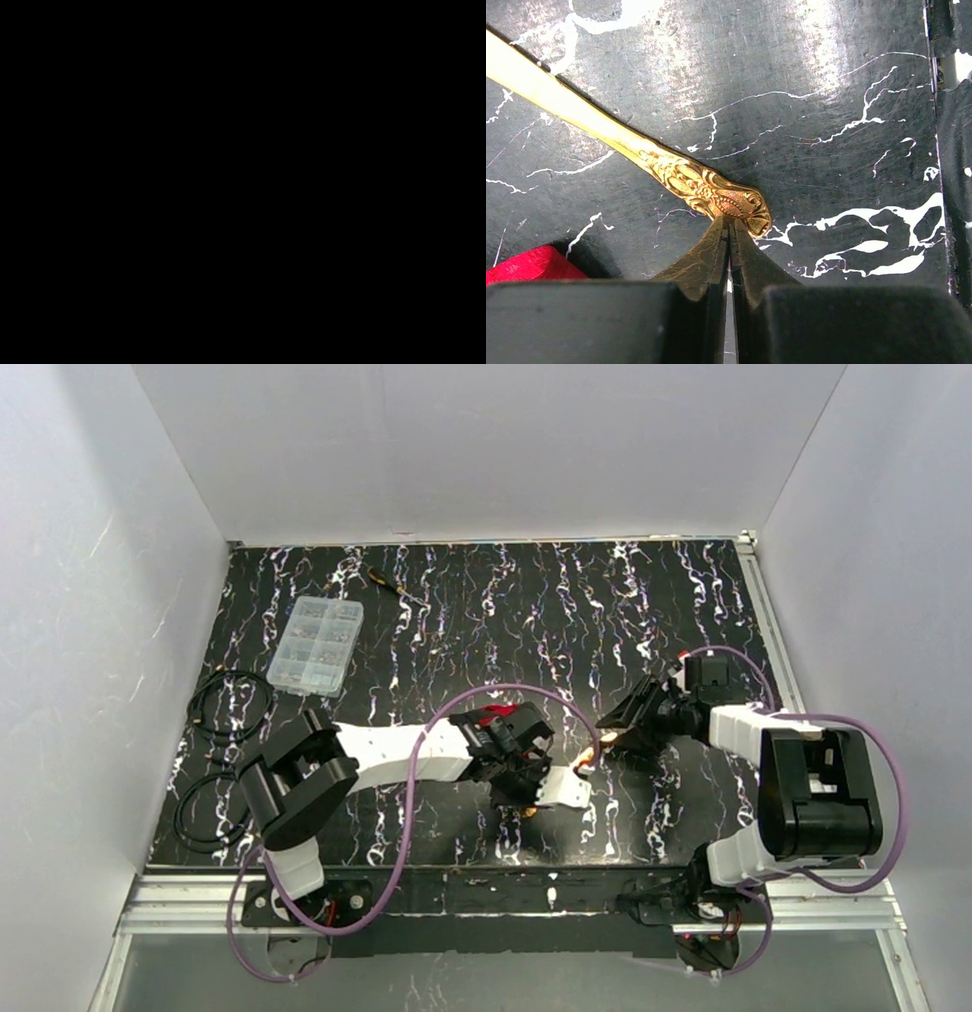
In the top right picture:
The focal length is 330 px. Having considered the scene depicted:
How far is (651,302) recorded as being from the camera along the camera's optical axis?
0.110ft

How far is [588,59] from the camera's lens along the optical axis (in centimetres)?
13.7

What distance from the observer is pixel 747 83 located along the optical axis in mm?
136

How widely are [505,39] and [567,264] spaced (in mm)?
102

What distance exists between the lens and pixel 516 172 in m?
0.154

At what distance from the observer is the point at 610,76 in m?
0.139

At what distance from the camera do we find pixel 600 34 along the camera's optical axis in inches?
5.26

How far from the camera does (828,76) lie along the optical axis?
0.439 feet

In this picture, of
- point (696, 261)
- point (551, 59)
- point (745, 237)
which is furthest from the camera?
point (551, 59)

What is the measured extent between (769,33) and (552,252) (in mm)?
138

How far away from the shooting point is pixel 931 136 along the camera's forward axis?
0.456 feet

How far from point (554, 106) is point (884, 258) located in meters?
0.168

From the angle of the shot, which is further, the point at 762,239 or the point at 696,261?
the point at 762,239

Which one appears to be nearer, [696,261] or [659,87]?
[696,261]

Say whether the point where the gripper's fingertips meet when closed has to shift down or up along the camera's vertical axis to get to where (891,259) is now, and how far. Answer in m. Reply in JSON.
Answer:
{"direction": "down", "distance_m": 0.019}

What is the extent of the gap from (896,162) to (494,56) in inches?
7.00

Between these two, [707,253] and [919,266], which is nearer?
[707,253]

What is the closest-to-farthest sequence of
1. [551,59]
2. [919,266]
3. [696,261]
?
[696,261]
[551,59]
[919,266]

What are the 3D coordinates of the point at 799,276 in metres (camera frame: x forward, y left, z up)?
(0.164, -0.035, -0.047)

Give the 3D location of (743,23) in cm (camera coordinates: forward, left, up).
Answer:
(12.9, -0.6, 6.2)

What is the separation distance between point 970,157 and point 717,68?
0.118 meters

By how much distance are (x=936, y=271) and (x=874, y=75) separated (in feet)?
0.334

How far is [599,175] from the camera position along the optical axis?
153mm

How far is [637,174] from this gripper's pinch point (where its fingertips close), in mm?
48

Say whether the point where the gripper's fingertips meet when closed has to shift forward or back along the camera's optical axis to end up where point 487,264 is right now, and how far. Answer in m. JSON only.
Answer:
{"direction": "forward", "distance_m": 0.022}

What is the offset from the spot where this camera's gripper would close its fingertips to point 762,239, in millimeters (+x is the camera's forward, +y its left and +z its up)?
(9, -16, -9)

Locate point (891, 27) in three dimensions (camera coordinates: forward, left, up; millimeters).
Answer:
(127, -63, 61)
